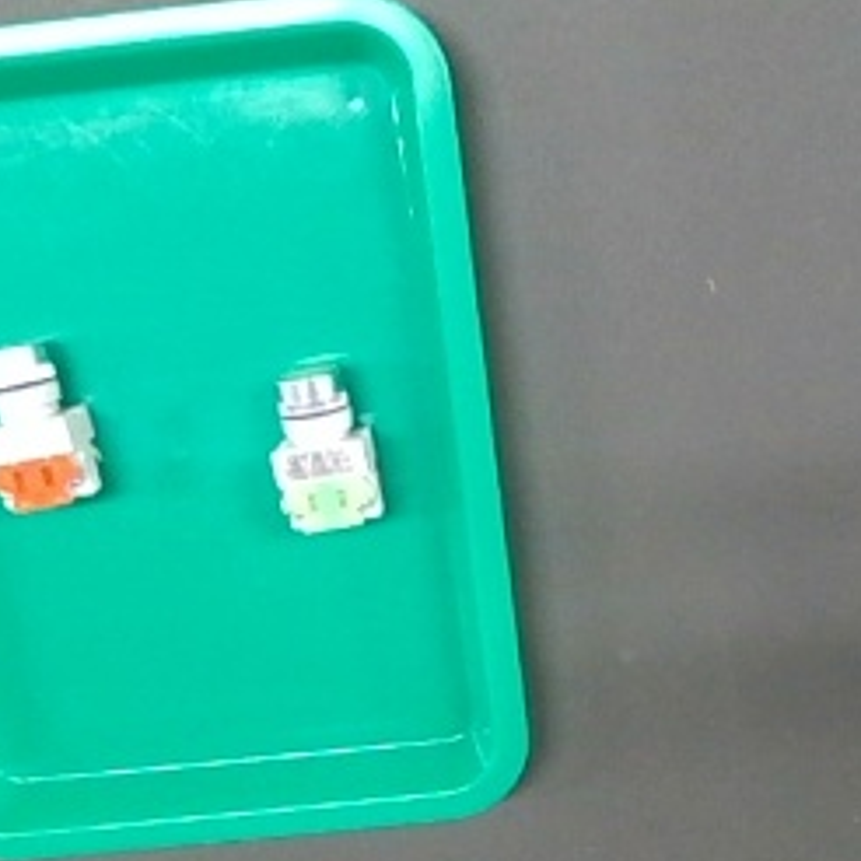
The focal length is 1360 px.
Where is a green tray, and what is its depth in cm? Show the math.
Pixel: (190, 201)
Edge pixels: (87, 20), (183, 844)
Apparent size = sqrt((183 - 87)^2 + (844 - 20)^2) = 830 px
Physical size ≈ 33.2 cm
Distance = focal length * physical size / apparent size = 1360 * 33.2 / 830 = 54.4 cm
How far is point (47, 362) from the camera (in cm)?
53.6
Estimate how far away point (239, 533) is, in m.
0.572
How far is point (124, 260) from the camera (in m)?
0.539
